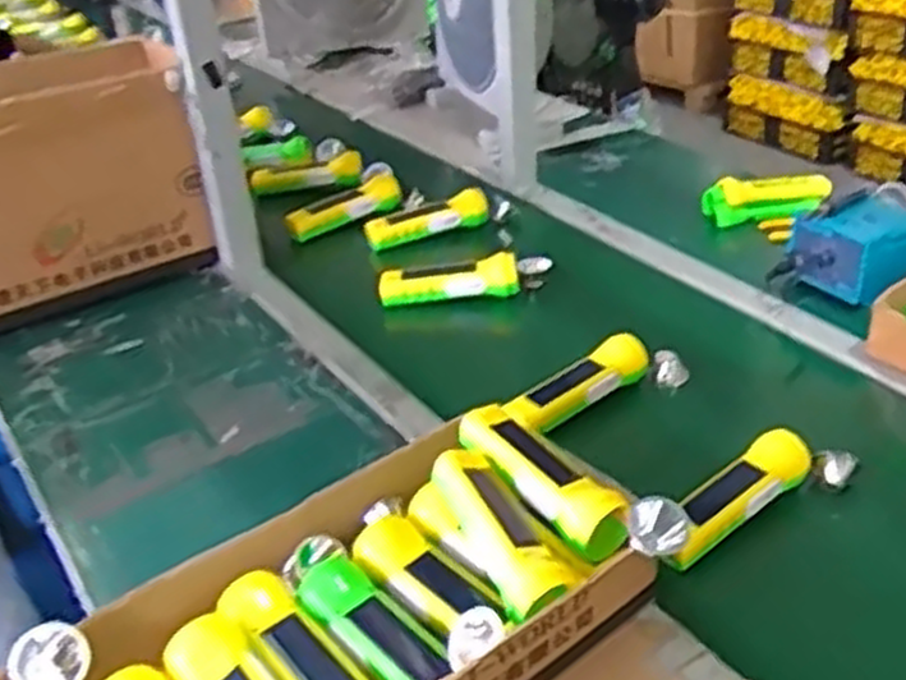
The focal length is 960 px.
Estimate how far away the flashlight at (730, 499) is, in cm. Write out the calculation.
Opposite edges: (666, 562), (812, 452)
True size ≈ 15.4 cm
Size in pixels = √((812 - 666)² + (562 - 452)²) = 183 px
Distance from the camera = focal length × true size / size in pixels = 960 × 15.4 / 183 = 80.8 cm
